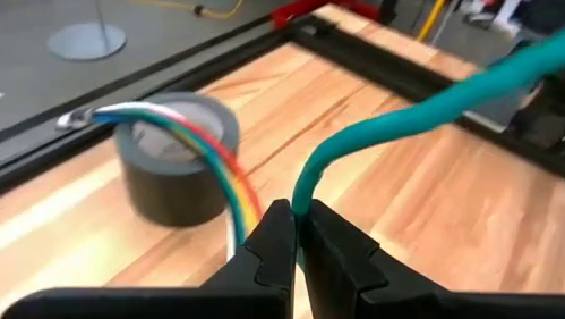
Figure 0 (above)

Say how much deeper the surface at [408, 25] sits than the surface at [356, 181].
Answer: ~2.199 meters
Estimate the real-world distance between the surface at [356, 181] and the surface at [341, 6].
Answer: ~2.176 meters
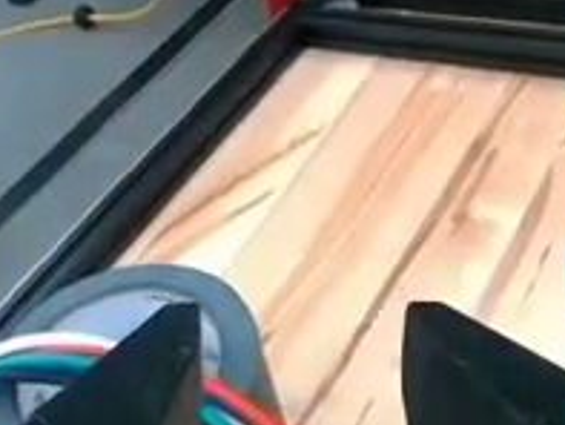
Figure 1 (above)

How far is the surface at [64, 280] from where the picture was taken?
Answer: ~0.467 meters
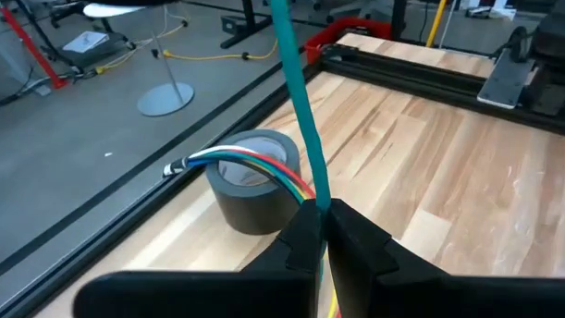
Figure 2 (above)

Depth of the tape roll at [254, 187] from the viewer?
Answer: ~0.305 meters
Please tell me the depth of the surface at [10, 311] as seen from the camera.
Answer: ~0.304 meters
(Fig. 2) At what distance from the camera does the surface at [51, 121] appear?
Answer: ~2.170 meters
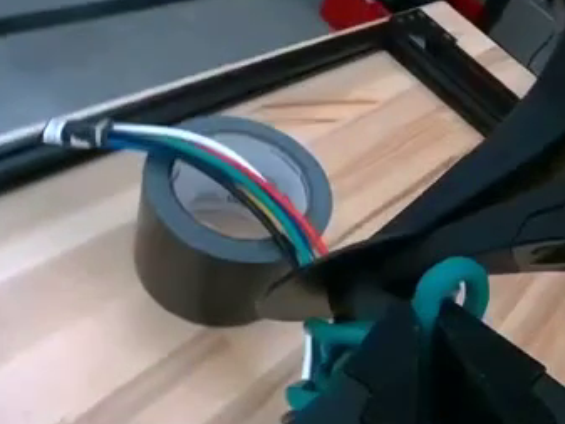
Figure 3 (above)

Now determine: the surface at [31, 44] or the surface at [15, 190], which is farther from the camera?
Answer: the surface at [31, 44]
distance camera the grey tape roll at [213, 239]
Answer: ~0.282 meters
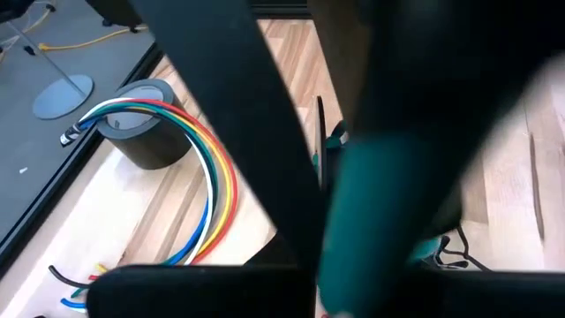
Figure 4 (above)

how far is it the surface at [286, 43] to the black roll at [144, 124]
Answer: ~0.300 meters
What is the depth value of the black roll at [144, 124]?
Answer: ~0.351 meters
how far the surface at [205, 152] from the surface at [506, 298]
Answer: ~0.343 meters
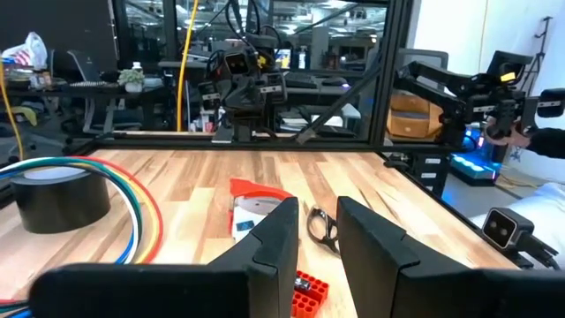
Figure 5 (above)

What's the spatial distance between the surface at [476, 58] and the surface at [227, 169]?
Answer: ~3.557 meters
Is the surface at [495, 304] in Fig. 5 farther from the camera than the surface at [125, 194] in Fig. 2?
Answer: no
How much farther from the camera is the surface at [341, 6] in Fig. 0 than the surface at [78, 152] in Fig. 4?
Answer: 1.901 meters
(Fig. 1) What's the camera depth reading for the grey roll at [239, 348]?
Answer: ~0.333 meters
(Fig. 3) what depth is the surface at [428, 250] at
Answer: ~0.132 meters
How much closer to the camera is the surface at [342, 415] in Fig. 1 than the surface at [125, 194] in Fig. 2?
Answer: 1.152 meters
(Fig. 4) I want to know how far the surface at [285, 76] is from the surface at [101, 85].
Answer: ~1.967 meters
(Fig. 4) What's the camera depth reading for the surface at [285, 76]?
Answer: ~0.475 meters
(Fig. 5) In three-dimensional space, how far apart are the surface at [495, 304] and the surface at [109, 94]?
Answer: ~2.221 meters
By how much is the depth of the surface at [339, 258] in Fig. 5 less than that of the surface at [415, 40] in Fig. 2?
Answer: 1.936 meters
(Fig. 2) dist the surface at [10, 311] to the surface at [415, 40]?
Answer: ~2.622 meters
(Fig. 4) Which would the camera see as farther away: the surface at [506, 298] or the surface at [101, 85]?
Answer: the surface at [101, 85]
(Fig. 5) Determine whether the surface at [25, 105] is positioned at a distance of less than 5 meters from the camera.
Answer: yes
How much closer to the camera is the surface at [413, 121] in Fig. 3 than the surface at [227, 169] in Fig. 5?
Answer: 0.113 meters
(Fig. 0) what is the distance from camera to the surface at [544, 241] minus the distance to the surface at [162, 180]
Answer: ~0.103 meters
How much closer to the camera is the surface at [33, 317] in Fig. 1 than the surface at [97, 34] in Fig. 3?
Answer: 1.367 meters
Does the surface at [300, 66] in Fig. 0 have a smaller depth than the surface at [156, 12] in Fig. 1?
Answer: yes
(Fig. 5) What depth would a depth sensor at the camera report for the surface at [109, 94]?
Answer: ~1.861 meters
